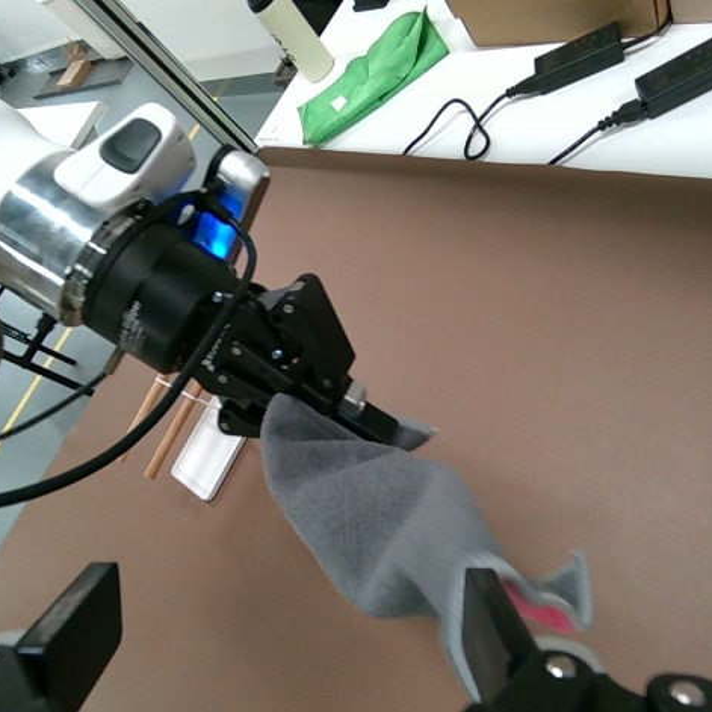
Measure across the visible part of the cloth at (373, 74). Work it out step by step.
Real span ≈ 27.5 cm
Opposite edges: (304, 130), (433, 27)
Span in the image = sqrt((433 - 304)^2 + (130 - 27)^2) = 165 px
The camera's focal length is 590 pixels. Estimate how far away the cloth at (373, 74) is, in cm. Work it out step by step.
Depth = focal length * real span / span in the image = 590 * 27.5 / 165 = 98.3 cm
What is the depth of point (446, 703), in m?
0.538
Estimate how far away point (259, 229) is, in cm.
105.3
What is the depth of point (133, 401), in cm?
104.8
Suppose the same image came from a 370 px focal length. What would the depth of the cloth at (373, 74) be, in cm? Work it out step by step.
Depth = focal length * real span / span in the image = 370 * 27.5 / 165 = 61.7 cm
